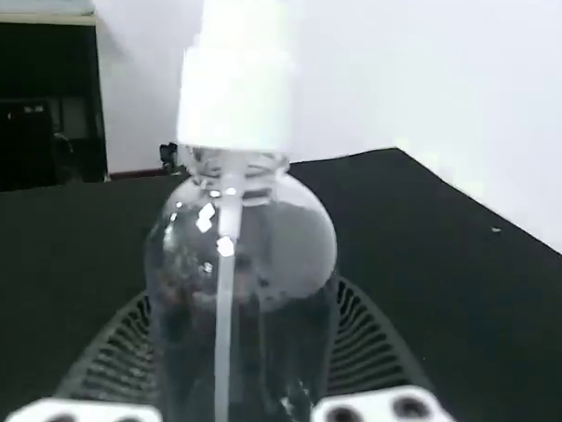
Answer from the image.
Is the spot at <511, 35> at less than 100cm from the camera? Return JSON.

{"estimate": true}

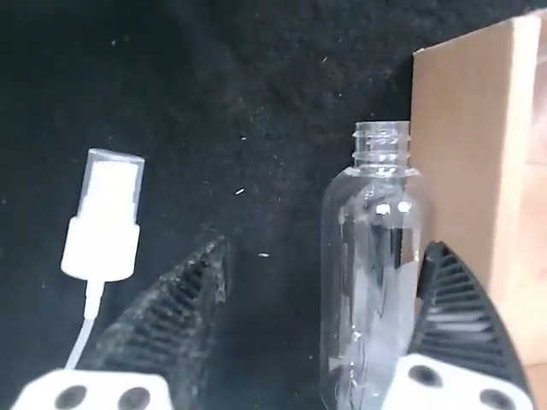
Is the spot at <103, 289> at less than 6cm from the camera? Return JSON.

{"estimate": false}

